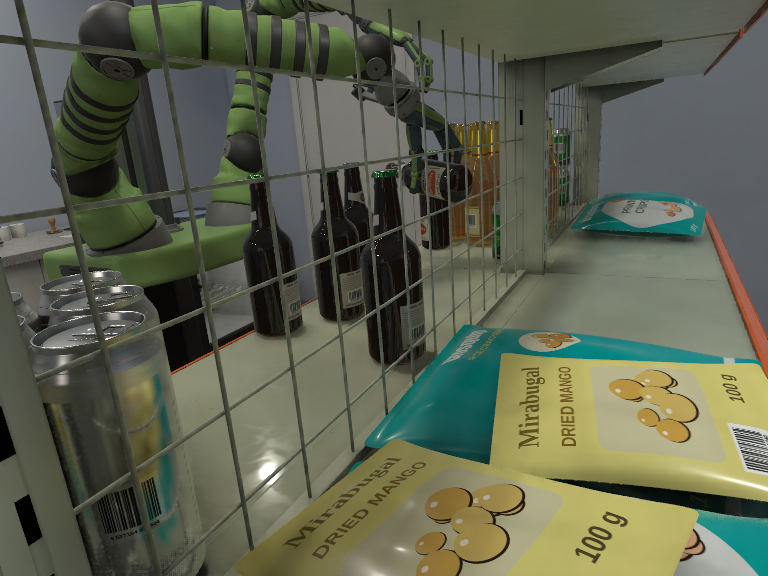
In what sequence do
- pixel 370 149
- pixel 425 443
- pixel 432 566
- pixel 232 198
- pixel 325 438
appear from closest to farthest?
1. pixel 432 566
2. pixel 425 443
3. pixel 325 438
4. pixel 232 198
5. pixel 370 149

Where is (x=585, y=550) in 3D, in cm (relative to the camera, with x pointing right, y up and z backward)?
(7.9, -10.3, -20.1)

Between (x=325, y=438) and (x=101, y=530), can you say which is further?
(x=325, y=438)

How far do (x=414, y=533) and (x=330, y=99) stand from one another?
3.366 metres

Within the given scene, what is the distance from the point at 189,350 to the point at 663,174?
7.715 feet

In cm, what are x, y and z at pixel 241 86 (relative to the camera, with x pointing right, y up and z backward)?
(-39.0, 55.2, -140.6)

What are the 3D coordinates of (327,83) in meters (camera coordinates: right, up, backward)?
(-0.361, 1.308, -3.282)

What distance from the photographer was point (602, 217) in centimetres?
116.4

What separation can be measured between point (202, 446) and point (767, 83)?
110.62 inches

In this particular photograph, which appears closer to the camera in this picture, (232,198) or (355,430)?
(355,430)

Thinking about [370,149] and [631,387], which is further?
[370,149]

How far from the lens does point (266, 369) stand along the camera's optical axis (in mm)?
611

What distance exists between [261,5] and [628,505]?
149.9cm

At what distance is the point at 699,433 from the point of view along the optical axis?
1.017 feet

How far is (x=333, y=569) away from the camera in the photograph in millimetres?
227

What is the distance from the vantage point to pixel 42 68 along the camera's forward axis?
2.558 m

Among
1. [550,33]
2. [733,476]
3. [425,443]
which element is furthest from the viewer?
[550,33]

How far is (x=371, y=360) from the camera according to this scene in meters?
0.614

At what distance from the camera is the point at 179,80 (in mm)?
3279

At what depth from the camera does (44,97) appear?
0.194 metres

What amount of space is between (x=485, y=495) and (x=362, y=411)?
0.874 feet

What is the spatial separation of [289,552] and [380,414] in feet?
0.752

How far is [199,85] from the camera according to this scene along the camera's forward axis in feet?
11.227
